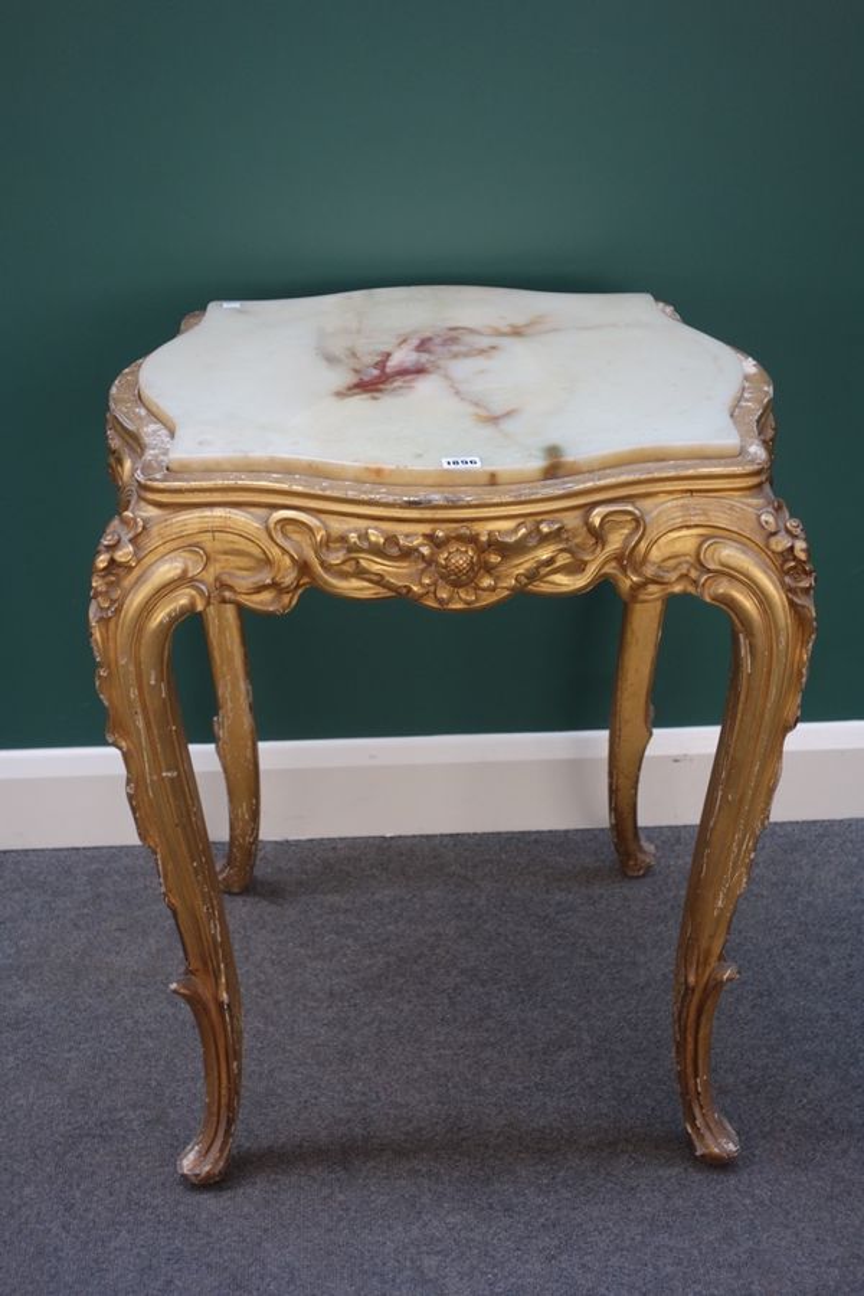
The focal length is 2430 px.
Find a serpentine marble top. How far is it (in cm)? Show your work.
Position in the image: (441, 386)
Endpoints: (138, 386), (739, 382)
Apparent size = sqrt((739 - 138)^2 + (386 - 382)^2) = 601 px
Actual size: about 59.1 cm
Depth = focal length * actual size / apparent size = 2430 * 59.1 / 601 = 239.0 cm
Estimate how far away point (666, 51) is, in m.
2.690
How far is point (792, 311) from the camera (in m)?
2.841
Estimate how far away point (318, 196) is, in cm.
275.2
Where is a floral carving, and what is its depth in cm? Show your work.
Position in the image: (114, 560)
Endpoints: (97, 617), (128, 513)
Apparent size = sqrt((128 - 97)^2 + (617 - 513)^2) = 109 px
Actual size: about 10.1 cm
Depth = focal length * actual size / apparent size = 2430 * 10.1 / 109 = 225.2 cm
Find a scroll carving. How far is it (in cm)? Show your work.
Position in the image: (460, 558)
Endpoints: (278, 543), (638, 534)
Apparent size = sqrt((638 - 278)^2 + (543 - 534)^2) = 360 px
Actual size: about 33.7 cm
Depth = focal length * actual size / apparent size = 2430 * 33.7 / 360 = 227.5 cm
